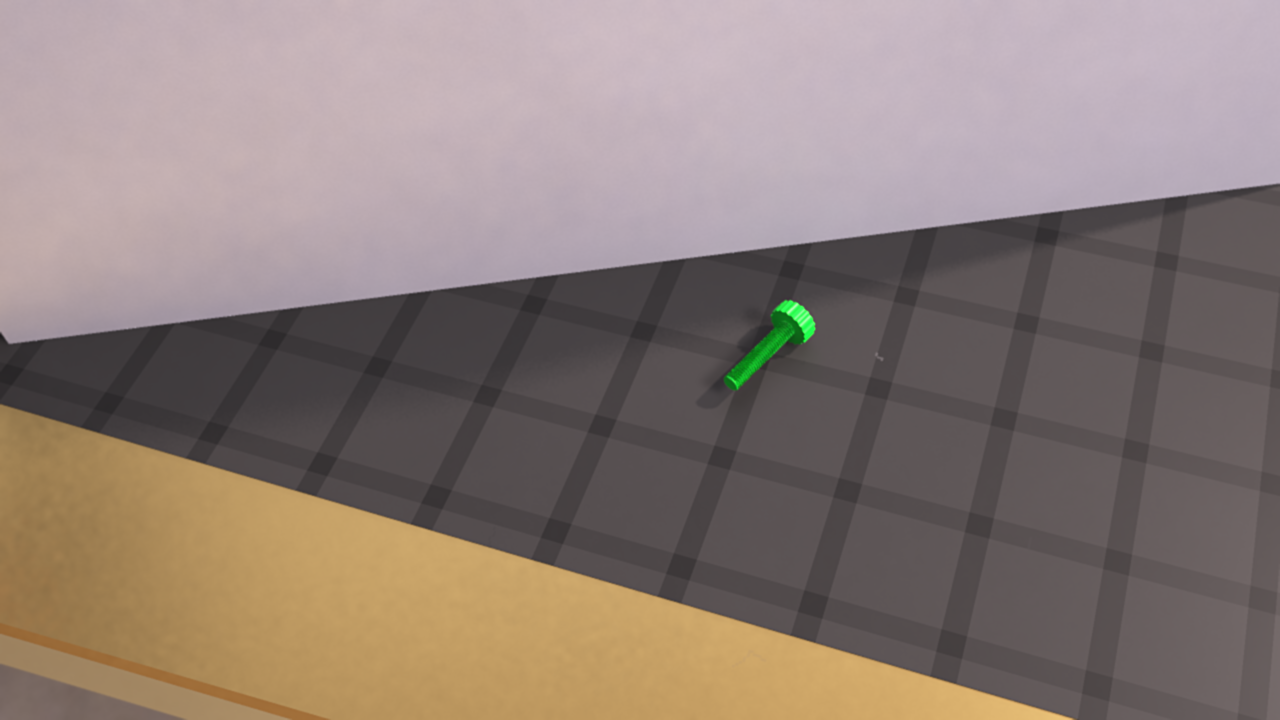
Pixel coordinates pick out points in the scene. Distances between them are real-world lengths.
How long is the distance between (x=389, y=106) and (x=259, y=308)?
0.087m

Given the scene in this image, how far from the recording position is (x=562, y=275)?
1.287 feet

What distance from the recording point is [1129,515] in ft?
1.098

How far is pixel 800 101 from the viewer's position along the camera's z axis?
13.77 inches

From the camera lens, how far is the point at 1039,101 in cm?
36.0

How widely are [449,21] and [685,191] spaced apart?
0.281ft

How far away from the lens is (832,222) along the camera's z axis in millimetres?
389

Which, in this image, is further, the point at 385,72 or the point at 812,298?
the point at 812,298

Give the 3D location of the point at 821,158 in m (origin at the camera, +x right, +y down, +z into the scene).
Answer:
(0.049, -0.055, 0.367)

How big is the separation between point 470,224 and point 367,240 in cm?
2.9

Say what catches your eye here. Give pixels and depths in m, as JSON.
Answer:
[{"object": "bolt", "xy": [785, 329], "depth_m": 0.365}]

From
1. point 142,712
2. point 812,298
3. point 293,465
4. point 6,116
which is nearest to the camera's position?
point 6,116

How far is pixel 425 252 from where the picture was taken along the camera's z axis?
0.379 meters

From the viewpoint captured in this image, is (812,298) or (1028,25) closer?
(1028,25)

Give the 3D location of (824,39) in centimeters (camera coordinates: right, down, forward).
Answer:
(4.6, -7.9, 33.4)

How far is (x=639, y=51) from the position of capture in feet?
1.085

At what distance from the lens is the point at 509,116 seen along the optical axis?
1.123 feet

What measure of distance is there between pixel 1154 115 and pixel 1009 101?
4.4cm
